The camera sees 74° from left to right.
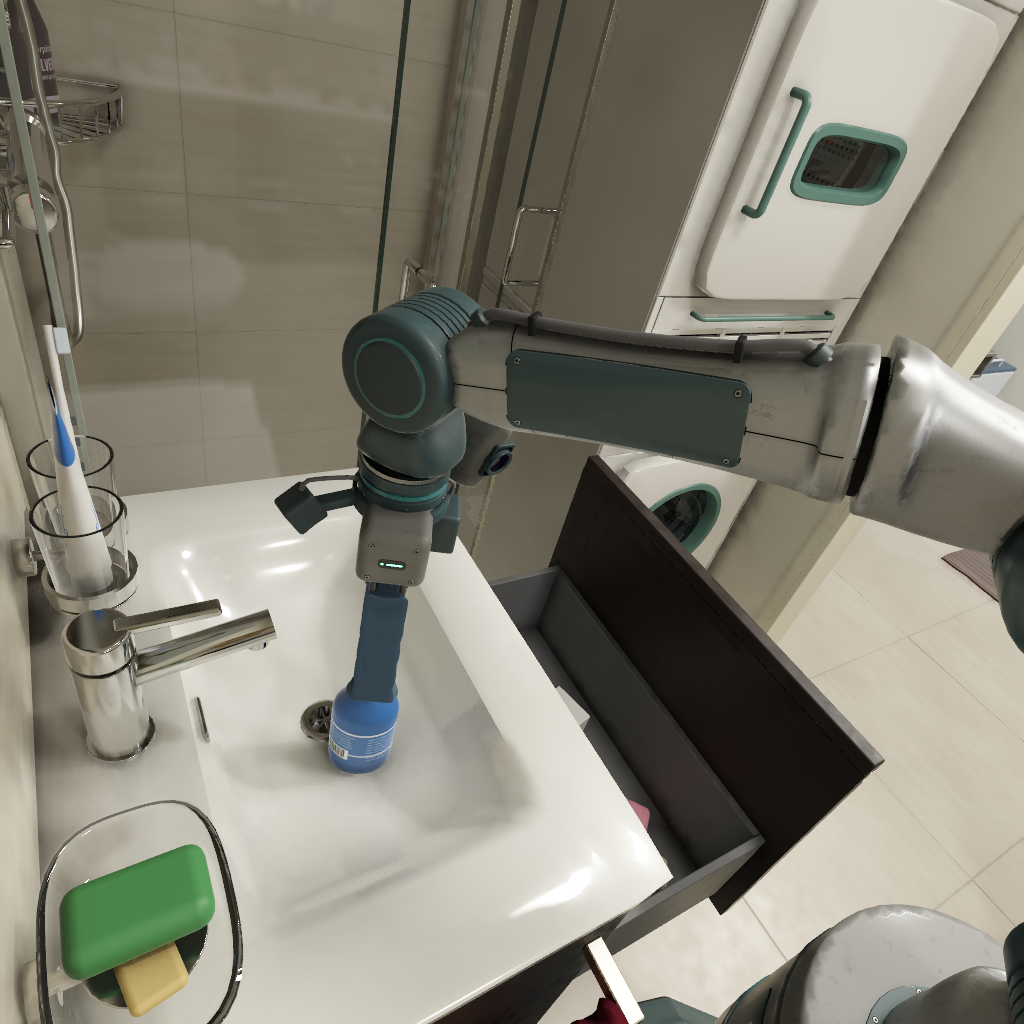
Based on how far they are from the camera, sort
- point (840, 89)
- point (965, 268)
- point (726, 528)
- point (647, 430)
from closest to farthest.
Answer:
point (647, 430)
point (840, 89)
point (965, 268)
point (726, 528)

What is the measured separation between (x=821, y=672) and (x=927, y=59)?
1.617 metres

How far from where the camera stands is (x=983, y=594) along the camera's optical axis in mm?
2643

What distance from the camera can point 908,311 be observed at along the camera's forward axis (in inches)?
56.48

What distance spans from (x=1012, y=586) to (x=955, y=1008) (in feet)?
1.524

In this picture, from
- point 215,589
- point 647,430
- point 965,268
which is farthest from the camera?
point 965,268

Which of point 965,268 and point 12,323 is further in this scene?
point 965,268

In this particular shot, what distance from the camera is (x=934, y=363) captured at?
0.302m

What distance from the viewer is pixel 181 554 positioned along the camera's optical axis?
767 mm

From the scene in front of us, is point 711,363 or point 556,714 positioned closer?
point 711,363

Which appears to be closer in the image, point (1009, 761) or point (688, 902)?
point (688, 902)

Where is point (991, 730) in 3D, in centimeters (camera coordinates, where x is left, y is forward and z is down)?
(-146.9, 207.9, 66.9)

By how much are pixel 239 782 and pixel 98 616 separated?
236 mm

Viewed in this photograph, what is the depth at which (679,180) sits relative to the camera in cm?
111.6

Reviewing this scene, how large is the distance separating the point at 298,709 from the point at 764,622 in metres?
1.477

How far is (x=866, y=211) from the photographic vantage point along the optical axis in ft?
4.158

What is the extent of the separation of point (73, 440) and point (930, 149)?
1451mm

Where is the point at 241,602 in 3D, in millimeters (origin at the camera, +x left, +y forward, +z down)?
(320, 803, 107)

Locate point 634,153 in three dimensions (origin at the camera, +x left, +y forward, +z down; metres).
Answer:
(-0.215, 1.193, -0.630)

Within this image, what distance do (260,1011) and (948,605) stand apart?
274.5cm

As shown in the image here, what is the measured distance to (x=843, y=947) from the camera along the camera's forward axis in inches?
25.70

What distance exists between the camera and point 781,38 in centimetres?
98.4

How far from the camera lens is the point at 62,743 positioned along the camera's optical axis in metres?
0.568
